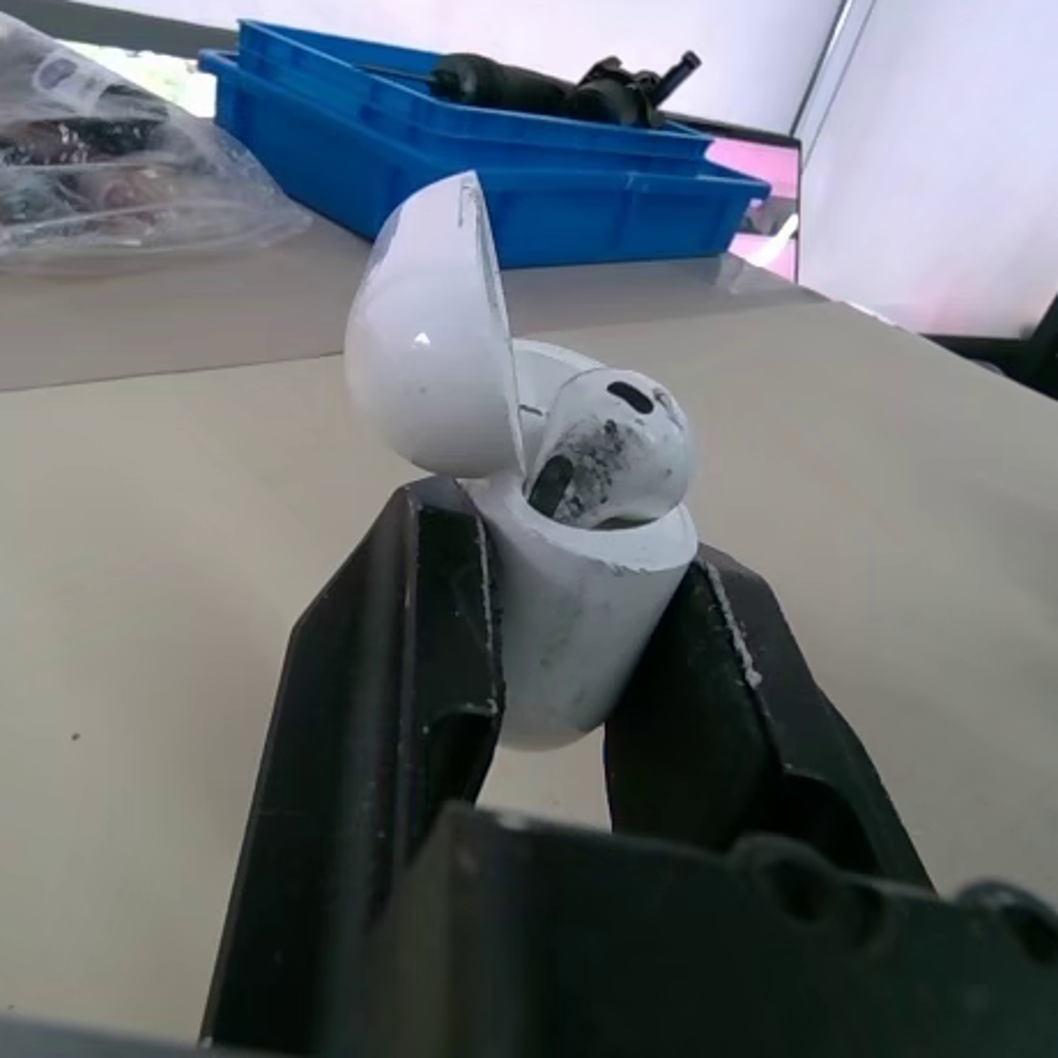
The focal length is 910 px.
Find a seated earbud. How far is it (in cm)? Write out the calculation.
Location: (619, 442)
Edges: (542, 435), (692, 471)
Size in the image = √((692 - 542)² + (471 - 435)²) = 154 px
Actual size ≈ 1.3 cm
Depth = focal length · actual size / size in the image = 910 · 1.3 / 154 = 7.7 cm
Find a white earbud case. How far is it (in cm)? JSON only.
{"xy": [548, 589], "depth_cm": 7.2}
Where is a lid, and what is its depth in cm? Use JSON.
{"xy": [428, 332], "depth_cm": 6.3}
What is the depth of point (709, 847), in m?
0.066
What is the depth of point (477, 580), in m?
0.069
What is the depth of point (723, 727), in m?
0.066
